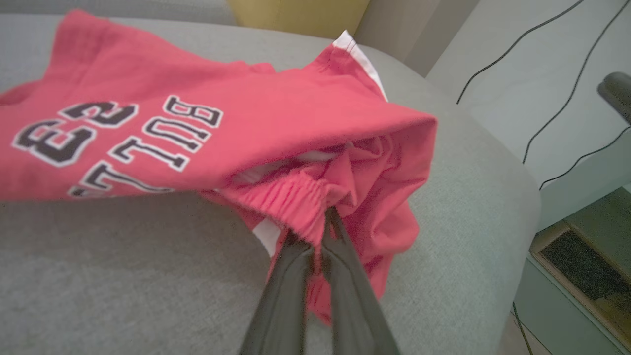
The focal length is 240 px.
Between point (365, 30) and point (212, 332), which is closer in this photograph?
point (212, 332)

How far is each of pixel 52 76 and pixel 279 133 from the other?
11.5 cm

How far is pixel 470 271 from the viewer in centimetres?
21.0

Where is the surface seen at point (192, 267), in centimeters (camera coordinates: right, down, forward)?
(-6.1, 3.9, 11.7)

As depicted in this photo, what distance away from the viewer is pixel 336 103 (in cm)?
11.6

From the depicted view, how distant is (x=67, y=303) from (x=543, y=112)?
0.911m

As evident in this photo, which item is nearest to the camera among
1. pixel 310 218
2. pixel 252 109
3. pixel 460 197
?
pixel 310 218

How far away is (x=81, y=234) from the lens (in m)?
0.106

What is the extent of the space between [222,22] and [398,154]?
542mm

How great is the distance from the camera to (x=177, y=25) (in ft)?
0.894

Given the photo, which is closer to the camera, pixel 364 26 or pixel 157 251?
pixel 157 251

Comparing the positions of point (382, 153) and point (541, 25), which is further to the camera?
point (541, 25)

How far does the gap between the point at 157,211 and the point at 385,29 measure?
730mm

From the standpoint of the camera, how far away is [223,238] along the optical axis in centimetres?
13.2

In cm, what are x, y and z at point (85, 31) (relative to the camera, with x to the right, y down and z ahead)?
(-10.8, -7.4, 10.5)

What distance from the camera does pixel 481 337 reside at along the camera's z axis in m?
0.183

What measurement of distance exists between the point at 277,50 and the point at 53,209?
291 millimetres

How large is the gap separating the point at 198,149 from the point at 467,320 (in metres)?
0.221

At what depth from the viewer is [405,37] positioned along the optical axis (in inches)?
24.35

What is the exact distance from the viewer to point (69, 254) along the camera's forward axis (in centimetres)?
10.0

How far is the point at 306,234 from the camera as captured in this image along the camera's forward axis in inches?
3.11

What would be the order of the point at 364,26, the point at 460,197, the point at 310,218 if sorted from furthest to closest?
the point at 364,26, the point at 460,197, the point at 310,218

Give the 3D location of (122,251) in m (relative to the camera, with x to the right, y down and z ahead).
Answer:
(-0.090, 0.029, 0.109)
